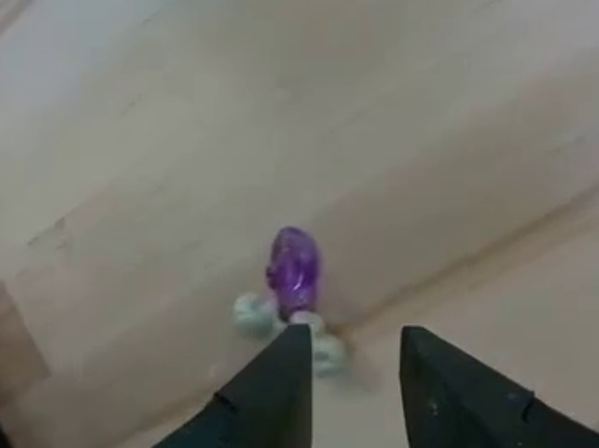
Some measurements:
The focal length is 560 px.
the purple trinket at 296,270 lateral displacement from the jaws: 1.3 cm to the left
the purple trinket at 296,270 along-axis offset from the jaw tips: 5.9 cm
